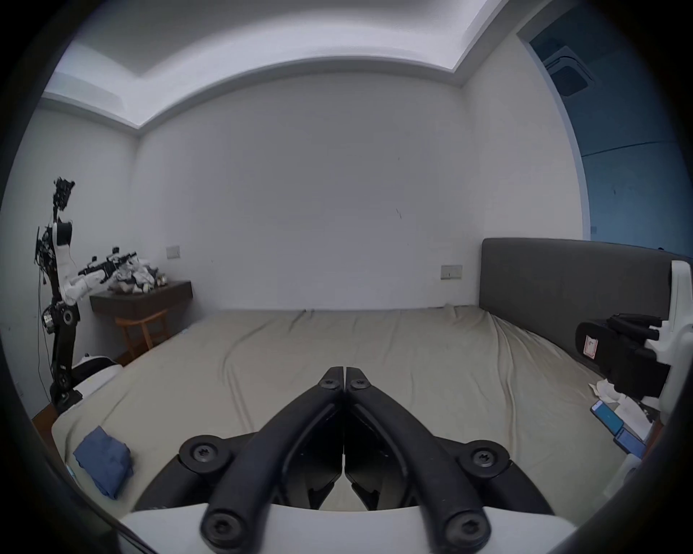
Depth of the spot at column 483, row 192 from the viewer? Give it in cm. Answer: 124 cm from the camera.
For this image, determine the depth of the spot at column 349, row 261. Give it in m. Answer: Maybe 1.33 m.
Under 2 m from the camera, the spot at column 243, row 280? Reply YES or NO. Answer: YES
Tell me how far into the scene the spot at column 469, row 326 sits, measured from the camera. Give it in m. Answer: Somewhere near 1.00 m.
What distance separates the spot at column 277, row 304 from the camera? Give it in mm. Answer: It's about 1381 mm away.
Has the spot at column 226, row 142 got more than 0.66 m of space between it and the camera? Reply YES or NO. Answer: YES
